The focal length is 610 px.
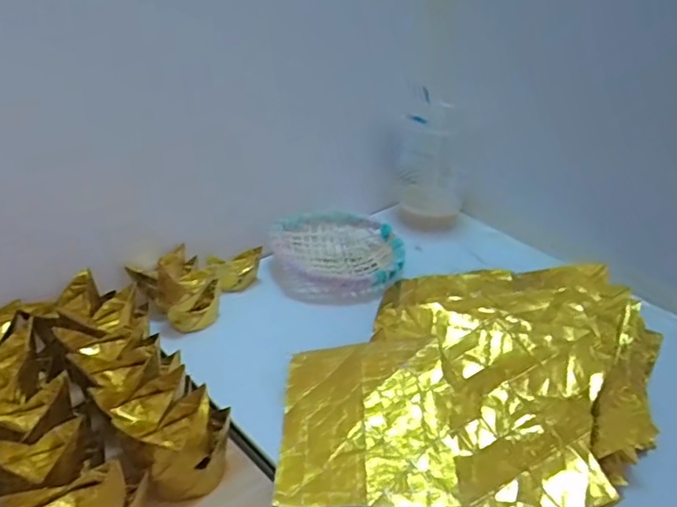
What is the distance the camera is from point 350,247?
0.63 m

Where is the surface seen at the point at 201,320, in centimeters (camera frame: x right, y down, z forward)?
(-11.3, 5.5, 50.1)

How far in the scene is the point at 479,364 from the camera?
1.456 feet

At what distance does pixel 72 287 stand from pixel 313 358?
195mm

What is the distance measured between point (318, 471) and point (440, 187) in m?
0.35

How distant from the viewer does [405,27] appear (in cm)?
62.2

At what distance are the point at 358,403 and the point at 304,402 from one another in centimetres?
4.0

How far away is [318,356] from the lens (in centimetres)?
46.7

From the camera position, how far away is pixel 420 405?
0.42 metres

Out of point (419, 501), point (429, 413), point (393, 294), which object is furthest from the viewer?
point (393, 294)

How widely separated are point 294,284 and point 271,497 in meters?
0.23

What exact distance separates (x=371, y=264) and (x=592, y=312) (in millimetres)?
212

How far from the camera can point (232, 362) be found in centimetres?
50.8

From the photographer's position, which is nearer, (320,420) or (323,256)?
(320,420)

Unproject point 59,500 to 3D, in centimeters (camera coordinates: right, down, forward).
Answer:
(-15.0, 13.2, 32.8)

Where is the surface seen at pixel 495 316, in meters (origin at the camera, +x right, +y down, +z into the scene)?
(0.121, 0.048, 0.472)

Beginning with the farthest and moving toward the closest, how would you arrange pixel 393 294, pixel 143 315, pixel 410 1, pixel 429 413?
pixel 410 1, pixel 393 294, pixel 143 315, pixel 429 413

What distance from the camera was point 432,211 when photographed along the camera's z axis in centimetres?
64.3

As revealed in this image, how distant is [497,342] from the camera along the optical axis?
17.44 inches

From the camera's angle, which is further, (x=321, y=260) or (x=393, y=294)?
(x=321, y=260)

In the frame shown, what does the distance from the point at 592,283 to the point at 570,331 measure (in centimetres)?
8.7

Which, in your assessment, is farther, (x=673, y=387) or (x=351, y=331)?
(x=673, y=387)

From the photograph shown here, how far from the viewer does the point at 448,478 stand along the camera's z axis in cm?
37.7
